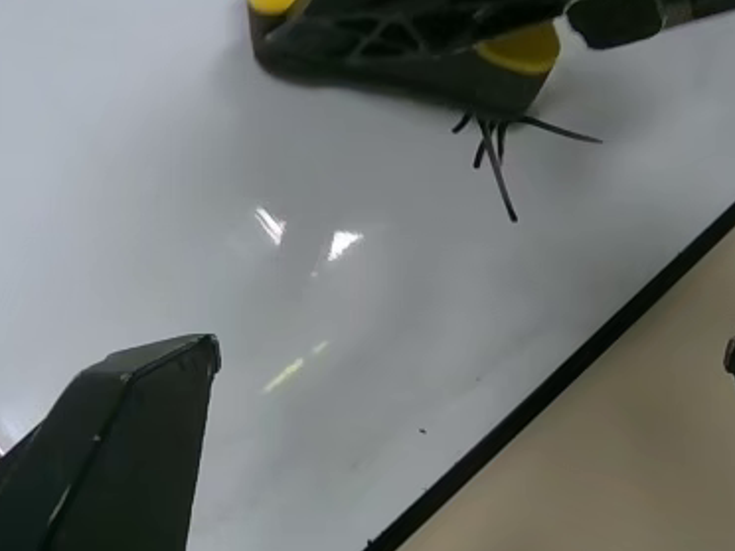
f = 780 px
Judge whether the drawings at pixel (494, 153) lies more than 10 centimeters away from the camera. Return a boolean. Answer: True
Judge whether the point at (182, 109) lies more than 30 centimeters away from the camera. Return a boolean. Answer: False
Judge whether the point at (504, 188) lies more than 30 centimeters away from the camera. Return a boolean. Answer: False
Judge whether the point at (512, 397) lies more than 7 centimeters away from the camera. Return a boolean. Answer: True
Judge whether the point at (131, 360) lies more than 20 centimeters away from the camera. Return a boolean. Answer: False
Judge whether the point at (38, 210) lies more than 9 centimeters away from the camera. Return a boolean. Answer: True
